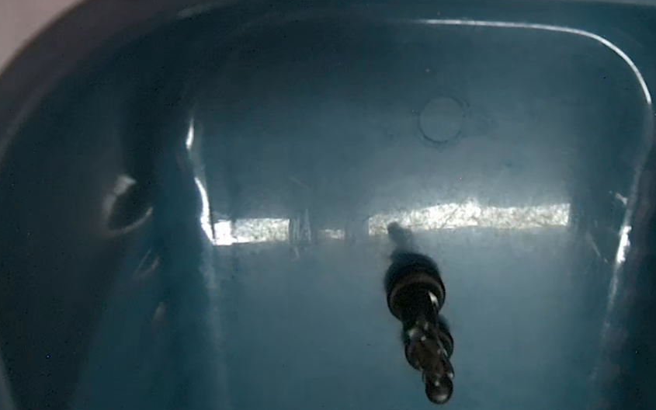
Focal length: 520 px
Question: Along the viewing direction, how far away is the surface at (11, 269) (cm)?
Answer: The surface at (11, 269) sits about 9.2 cm away.

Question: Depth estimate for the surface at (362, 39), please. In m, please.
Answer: It's roughly 0.129 m from the lens.

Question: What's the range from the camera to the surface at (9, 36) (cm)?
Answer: About 13.6 cm.

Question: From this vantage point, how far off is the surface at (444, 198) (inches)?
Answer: The camera is 5.9 in from the surface at (444, 198).

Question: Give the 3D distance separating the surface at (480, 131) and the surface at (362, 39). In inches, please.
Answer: It comes to 1.6 in.

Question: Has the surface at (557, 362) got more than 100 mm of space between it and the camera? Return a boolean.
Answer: True

